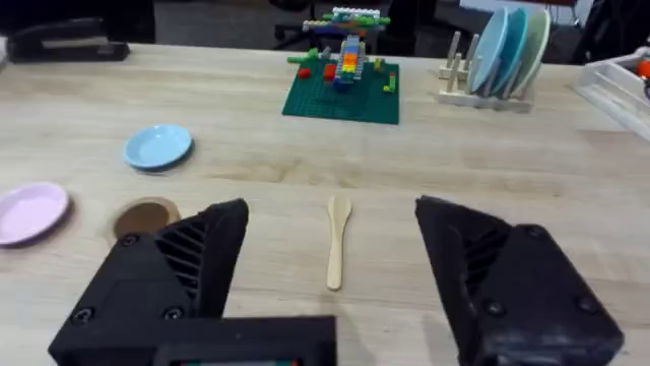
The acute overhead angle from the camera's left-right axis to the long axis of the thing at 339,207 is 87°.
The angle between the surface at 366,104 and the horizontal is 1°.
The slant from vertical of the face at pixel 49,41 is 1°.
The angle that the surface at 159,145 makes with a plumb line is 87°.
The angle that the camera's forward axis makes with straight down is 43°.
